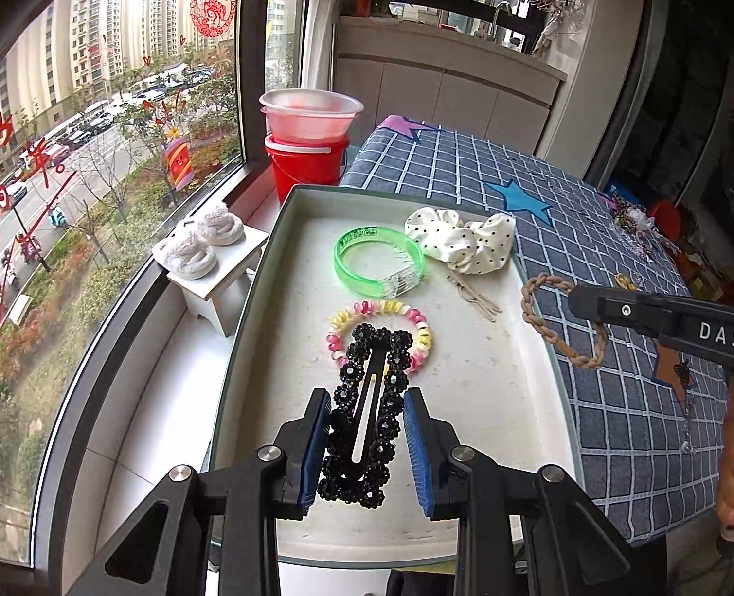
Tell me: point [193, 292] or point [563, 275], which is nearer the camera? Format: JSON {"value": "point [563, 275]"}
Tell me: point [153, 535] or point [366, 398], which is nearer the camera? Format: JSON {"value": "point [153, 535]"}
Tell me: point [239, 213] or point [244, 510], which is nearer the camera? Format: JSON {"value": "point [244, 510]"}
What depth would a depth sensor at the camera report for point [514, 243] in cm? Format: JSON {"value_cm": 32.1}
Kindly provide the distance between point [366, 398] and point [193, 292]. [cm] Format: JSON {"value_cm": 72.1}
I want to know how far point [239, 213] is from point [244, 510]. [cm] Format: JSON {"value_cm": 122.1}
